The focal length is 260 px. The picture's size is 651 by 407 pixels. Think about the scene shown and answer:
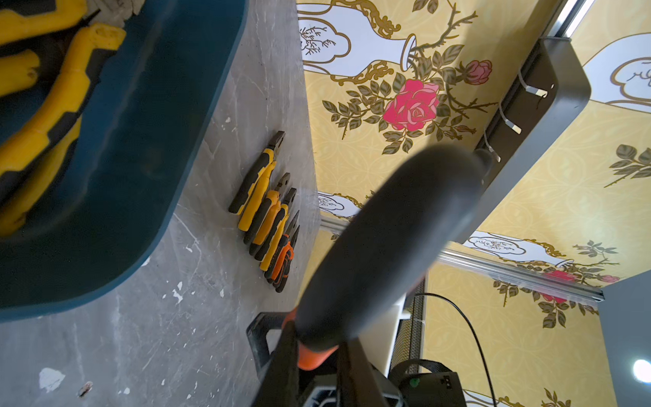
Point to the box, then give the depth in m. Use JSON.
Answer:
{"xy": [151, 166], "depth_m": 0.172}

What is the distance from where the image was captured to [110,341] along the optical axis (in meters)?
0.217

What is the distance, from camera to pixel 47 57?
12.2cm

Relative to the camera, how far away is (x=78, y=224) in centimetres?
15.5

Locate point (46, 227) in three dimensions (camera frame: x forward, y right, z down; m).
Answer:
(0.147, -0.168, 0.014)

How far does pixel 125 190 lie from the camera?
0.169 meters

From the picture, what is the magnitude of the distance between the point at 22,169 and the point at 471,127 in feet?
2.127

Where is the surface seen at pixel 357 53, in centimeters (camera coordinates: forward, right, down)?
(49.5, 6.3, -27.6)

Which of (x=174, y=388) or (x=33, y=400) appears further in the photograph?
(x=174, y=388)

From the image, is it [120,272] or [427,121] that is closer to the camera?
[120,272]

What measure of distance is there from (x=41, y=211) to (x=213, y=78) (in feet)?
0.425

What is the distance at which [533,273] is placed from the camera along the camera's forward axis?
90.8cm

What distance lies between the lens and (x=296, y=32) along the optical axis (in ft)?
1.438

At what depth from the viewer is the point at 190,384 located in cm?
35.0

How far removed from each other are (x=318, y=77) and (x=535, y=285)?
945mm

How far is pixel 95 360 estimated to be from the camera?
0.680 ft

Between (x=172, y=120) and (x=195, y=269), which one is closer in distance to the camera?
(x=172, y=120)

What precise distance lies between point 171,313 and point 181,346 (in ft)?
0.190
